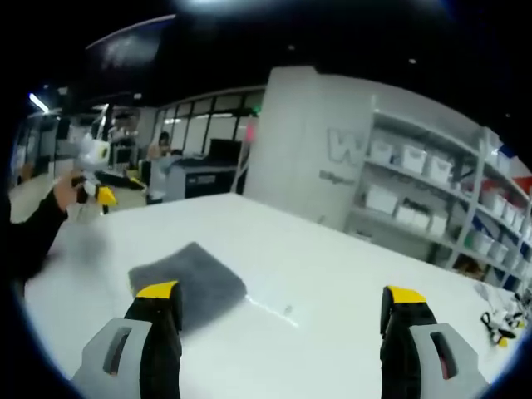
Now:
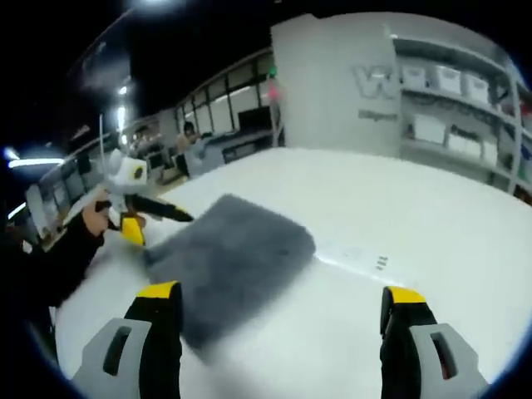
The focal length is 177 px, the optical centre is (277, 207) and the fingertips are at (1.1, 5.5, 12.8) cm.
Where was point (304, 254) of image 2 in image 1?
[237, 296]
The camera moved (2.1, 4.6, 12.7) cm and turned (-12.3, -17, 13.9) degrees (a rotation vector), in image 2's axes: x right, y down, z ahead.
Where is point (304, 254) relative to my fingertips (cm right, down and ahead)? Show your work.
Same point in image 1: (237, 296)
Lens distortion: too large to triangulate
Depth ~ 20.5 cm
Right of the camera ~ 3.2 cm
Down from the camera ~ 5.7 cm
From the fingertips = (right, down, depth) - fingertips = (3.2, 5.7, 20.5) - (1.1, 5.5, 12.8) = (2.1, 0.2, 7.7) cm
Between the fingers? no
